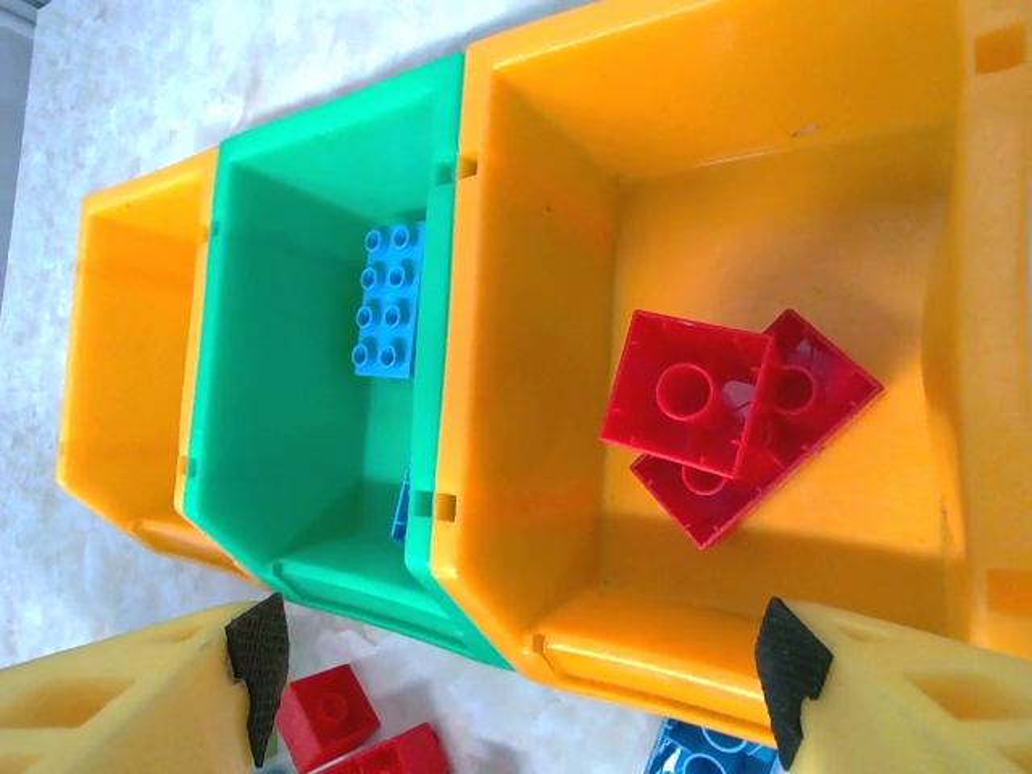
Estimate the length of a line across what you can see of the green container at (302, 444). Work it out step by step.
Physical span ≈ 18.2 cm
Opposite edges: (310, 109), (347, 614)
Apparent span = sqrt((347 - 310)^2 + (614 - 109)^2) = 506 px
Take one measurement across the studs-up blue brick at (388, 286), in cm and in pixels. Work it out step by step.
Physical span ≈ 6.2 cm
Opposite edges: (381, 377), (394, 226)
Apparent span = sqrt((394 - 381)^2 + (377 - 226)^2) = 152 px
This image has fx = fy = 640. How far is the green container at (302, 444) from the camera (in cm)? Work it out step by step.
Distance from the camera = focal length * physical span / apparent span = 640 * 18.2 / 506 = 23.0 cm
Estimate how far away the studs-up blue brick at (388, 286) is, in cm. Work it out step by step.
Distance from the camera = focal length * physical span / apparent span = 640 * 6.2 / 152 = 26.1 cm
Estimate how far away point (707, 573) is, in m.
0.198
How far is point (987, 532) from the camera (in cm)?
10.3
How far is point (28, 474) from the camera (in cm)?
52.3
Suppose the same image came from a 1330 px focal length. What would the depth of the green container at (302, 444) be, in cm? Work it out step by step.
Distance from the camera = focal length * physical span / apparent span = 1330 * 18.2 / 506 = 47.8 cm
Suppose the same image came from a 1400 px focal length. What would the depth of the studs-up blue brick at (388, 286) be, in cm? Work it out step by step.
Distance from the camera = focal length * physical span / apparent span = 1400 * 6.2 / 152 = 57.1 cm
